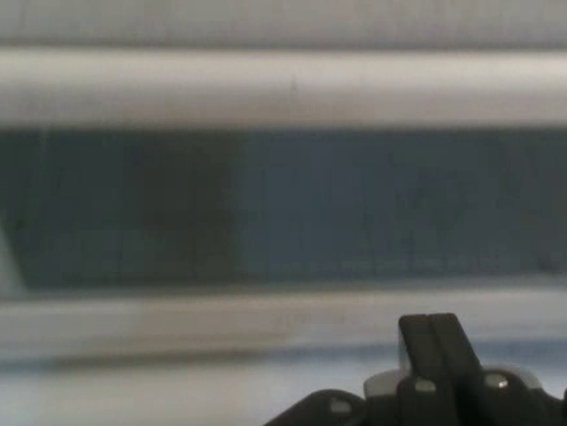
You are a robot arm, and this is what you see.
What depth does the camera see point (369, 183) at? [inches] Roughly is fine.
23in
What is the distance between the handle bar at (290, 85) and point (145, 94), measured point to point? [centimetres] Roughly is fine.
5cm
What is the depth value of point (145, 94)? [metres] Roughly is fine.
0.28m
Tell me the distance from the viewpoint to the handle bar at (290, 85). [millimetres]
284mm
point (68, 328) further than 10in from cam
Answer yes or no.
Yes
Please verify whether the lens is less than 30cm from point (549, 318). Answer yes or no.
No
